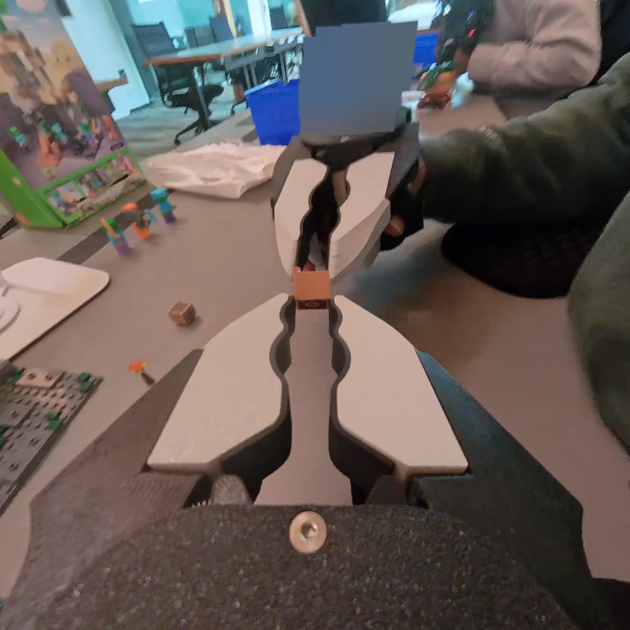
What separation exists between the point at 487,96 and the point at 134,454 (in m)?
1.039

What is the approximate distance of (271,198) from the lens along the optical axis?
0.196 m

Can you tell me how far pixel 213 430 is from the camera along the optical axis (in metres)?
0.069

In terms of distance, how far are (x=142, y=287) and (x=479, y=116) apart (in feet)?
2.478

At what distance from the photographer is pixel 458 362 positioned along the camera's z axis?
0.223m

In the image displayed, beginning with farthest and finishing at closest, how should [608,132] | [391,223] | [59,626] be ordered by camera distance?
[608,132] > [391,223] > [59,626]

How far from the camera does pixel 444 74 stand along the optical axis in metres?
0.732

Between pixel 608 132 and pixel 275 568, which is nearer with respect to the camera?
pixel 275 568

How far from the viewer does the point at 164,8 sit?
4.830m

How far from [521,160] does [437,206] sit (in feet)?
0.250

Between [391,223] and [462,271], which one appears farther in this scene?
[462,271]

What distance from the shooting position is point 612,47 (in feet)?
2.674

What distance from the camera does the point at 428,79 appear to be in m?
0.750

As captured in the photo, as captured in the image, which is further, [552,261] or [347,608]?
[552,261]

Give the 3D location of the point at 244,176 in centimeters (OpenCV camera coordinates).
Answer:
(-10.4, -20.3, 45.5)

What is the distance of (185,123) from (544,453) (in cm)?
504.3

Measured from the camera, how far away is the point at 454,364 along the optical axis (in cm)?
22.2

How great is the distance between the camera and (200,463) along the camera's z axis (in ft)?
0.202

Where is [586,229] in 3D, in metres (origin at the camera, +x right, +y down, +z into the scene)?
(0.253, -0.079, 0.289)

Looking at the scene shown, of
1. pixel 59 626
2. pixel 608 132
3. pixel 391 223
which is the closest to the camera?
pixel 59 626

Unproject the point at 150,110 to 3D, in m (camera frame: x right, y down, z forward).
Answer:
(-2.602, -3.214, 4.912)

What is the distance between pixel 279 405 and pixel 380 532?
0.035m

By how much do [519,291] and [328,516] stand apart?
27.8 cm
